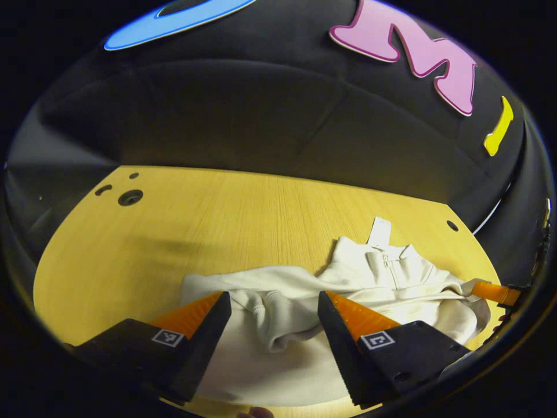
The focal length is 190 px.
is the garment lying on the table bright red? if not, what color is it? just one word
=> cream
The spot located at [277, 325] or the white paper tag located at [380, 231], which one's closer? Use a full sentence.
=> Between the white paper tag located at [380, 231] and the spot located at [277, 325], the one that comes first in depth is the spot located at [277, 325].
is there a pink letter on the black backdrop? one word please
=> yes
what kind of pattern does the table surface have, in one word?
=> woodgrain
